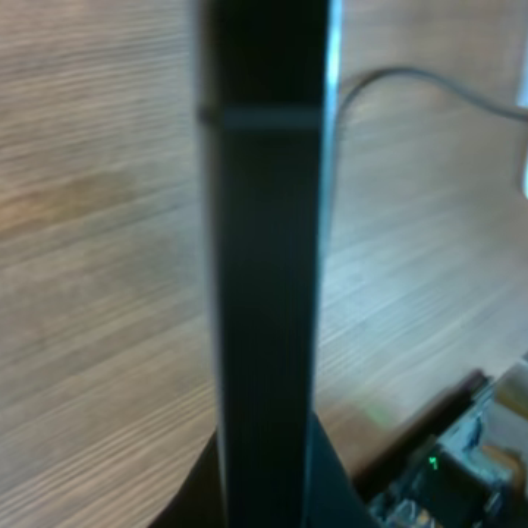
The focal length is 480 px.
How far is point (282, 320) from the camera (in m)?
0.05
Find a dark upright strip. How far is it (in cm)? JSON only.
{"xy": [270, 264], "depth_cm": 4.8}
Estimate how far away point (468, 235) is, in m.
0.42
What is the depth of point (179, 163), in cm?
21.9
